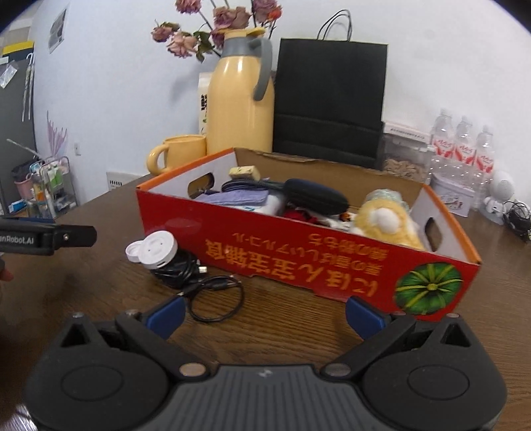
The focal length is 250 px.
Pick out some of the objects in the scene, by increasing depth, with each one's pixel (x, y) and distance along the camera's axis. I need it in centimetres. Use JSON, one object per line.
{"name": "red cardboard box", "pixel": [335, 265], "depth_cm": 18.7}
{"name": "yellow plush toy", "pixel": [381, 219], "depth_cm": 19.1}
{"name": "coiled black cable", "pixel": [183, 273], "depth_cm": 20.5}
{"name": "white round plastic device", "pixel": [159, 247], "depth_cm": 21.7}
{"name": "white round plastic device", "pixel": [132, 250], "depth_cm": 23.9}
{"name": "purple folded cloth", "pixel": [255, 197], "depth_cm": 26.5}
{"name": "pink dried flower", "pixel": [218, 37], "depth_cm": 40.2}
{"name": "pink dried flower", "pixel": [181, 45], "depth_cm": 41.2}
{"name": "yellow thermos jug", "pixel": [240, 108], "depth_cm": 41.5}
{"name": "clear plastic bottle", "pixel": [464, 152], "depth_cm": 42.0}
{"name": "clear plastic bottle", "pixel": [442, 142], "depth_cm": 43.9}
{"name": "yellow mug", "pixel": [179, 151], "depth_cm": 45.9}
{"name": "black paper bag", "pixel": [329, 94], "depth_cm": 46.2}

